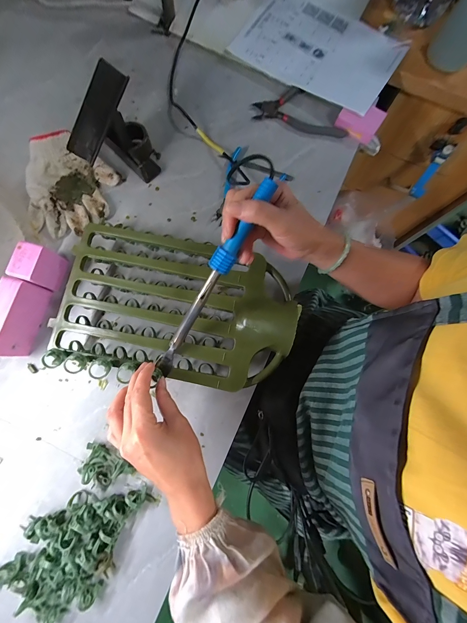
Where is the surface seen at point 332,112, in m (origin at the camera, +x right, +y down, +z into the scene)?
(0.187, -0.376, 0.497)

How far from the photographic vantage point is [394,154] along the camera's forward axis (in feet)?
2.192

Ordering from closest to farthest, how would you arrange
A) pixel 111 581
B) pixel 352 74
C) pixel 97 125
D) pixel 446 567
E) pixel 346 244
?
pixel 446 567
pixel 346 244
pixel 111 581
pixel 97 125
pixel 352 74

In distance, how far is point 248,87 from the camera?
53.6 cm

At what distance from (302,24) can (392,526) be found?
862 millimetres

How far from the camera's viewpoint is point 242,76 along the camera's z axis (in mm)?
546

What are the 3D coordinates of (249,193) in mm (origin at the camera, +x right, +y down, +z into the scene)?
(17, -123, 275)

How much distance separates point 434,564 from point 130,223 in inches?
20.85

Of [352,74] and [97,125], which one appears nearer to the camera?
[97,125]

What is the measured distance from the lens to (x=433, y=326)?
23.9 centimetres

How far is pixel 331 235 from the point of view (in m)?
0.323

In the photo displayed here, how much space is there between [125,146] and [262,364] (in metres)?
0.427

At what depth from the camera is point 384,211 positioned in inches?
29.73

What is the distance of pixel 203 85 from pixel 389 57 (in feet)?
1.214

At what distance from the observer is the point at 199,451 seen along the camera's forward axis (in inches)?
11.19

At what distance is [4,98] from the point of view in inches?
20.72

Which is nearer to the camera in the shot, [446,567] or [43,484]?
[446,567]

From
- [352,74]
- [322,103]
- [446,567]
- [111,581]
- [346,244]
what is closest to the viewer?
[446,567]

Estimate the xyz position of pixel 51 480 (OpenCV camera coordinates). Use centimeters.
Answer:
(-26.4, 24.6, 38.1)

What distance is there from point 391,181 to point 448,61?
28.0 centimetres

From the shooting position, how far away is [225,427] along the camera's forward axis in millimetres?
399

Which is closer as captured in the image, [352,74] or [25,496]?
[25,496]

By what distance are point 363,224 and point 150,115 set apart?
64.8 centimetres
